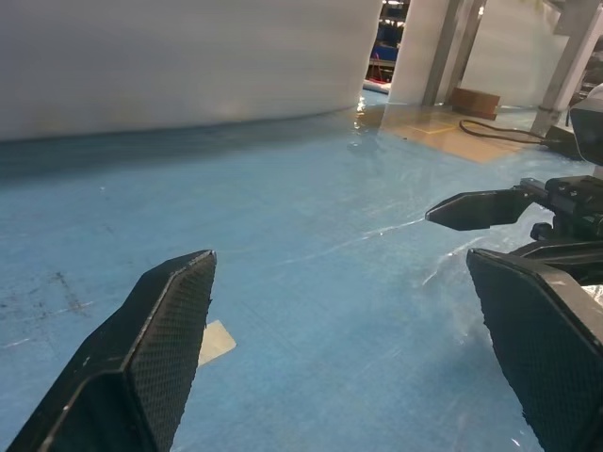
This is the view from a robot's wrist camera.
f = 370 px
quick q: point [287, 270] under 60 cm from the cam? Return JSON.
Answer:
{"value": true}
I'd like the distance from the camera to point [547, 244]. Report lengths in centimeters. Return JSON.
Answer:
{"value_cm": 20.6}
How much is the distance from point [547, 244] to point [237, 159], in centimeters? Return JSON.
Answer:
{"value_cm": 39.6}
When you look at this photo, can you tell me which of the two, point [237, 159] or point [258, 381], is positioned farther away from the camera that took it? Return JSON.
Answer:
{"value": "point [237, 159]"}
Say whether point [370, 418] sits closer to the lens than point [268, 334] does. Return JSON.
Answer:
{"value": true}
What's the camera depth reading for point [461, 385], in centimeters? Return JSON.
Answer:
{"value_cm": 20.7}
